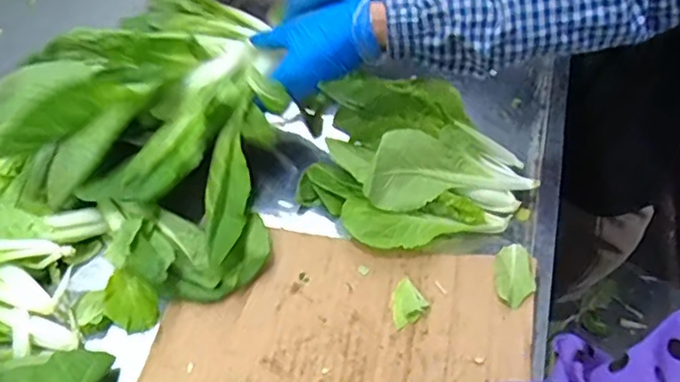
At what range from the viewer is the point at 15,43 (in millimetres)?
672

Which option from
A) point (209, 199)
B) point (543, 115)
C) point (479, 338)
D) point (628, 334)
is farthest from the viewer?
point (628, 334)

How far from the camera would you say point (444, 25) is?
19.13 inches

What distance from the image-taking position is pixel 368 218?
0.511 m

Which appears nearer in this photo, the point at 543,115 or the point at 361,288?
the point at 361,288

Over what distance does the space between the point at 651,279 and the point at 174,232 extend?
1185 millimetres

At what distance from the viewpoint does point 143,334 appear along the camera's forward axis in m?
0.474

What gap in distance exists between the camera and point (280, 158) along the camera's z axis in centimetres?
60.1

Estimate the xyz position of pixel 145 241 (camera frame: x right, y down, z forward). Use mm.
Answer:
(-149, 39, 476)

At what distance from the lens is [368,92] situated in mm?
544

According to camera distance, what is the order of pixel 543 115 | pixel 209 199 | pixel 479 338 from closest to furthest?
pixel 479 338 → pixel 209 199 → pixel 543 115

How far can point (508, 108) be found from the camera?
0.642 meters

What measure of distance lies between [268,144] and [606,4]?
0.946 feet

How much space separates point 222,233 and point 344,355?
0.454 ft

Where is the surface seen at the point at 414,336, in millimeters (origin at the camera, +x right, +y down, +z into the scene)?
(57, 112, 477)

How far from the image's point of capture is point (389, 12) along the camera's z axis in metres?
0.493

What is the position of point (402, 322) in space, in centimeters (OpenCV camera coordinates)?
(4.9, 10.3, 48.5)

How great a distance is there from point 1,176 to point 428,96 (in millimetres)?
375

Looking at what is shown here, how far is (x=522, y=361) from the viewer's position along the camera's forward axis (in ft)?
1.462

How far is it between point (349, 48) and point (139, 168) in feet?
0.652

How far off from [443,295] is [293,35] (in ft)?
0.816

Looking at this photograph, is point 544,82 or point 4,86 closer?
point 4,86

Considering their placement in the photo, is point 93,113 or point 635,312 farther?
point 635,312
